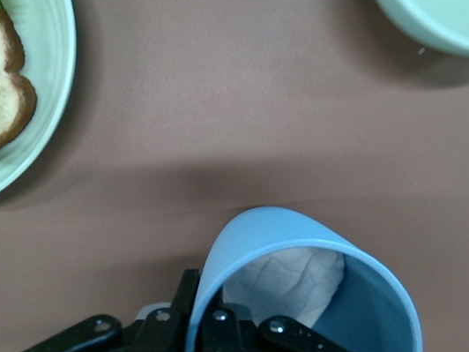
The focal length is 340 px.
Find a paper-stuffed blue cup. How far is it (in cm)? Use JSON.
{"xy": [369, 318], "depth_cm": 15.0}
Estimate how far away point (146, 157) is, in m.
0.21
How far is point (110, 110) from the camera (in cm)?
20.7
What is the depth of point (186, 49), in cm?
20.4
